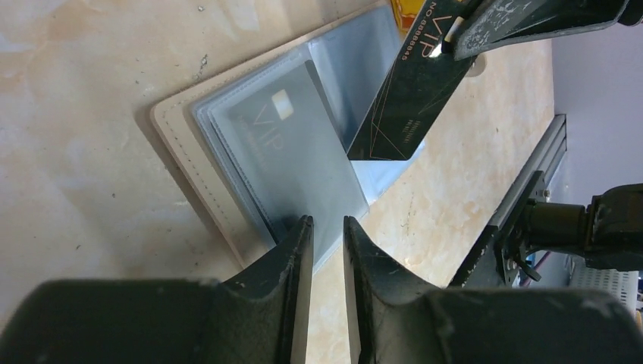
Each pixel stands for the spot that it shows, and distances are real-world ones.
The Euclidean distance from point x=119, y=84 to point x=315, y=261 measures 10.8 centimeters.
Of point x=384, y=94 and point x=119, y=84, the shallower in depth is point x=119, y=84.
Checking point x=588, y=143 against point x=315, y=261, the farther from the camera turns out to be point x=588, y=143.
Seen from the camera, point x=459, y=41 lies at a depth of 14.7 centimeters.
